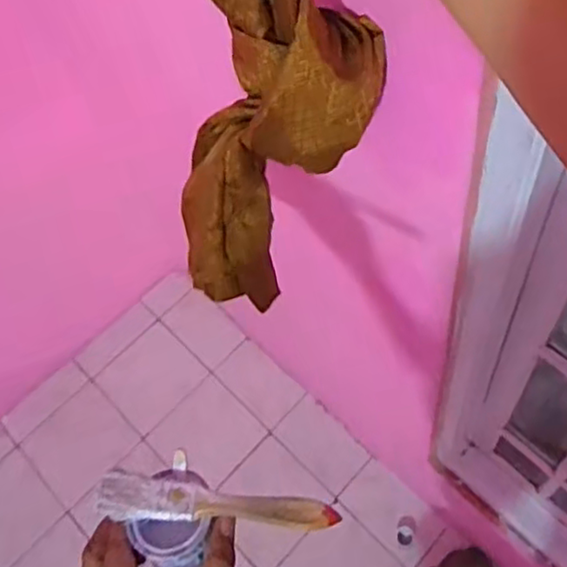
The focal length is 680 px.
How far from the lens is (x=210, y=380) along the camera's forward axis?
8.218ft

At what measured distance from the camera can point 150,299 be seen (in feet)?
8.820

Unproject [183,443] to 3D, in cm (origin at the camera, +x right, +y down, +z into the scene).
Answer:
(-33.2, 52.9, 242.5)

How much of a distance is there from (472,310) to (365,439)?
144.9 centimetres

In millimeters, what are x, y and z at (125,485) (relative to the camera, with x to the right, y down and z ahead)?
(-104, 133, 489)

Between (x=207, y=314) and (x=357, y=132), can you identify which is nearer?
(x=357, y=132)

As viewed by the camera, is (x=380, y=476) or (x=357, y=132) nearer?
(x=357, y=132)

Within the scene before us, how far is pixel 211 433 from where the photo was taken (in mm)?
2444

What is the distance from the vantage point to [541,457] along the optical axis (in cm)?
146.2

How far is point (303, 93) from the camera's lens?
21.80 inches

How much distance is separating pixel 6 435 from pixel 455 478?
5.299 ft

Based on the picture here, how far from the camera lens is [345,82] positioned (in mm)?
550

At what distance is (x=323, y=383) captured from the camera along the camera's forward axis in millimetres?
2425

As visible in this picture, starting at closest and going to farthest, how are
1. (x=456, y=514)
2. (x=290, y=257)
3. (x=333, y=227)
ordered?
(x=333, y=227), (x=456, y=514), (x=290, y=257)

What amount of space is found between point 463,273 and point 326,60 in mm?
402

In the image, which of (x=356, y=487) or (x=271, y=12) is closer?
(x=271, y=12)

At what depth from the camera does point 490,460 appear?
5.542ft

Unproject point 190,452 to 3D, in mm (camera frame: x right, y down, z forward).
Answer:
(-309, 568, 2453)

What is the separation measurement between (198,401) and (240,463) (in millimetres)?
261

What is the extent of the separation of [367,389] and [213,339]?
1.930 feet

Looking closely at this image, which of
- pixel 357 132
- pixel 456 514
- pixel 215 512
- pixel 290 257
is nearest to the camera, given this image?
pixel 215 512

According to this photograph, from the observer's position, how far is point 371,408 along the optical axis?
233.3 cm

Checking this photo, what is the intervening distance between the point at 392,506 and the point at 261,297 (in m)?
1.618
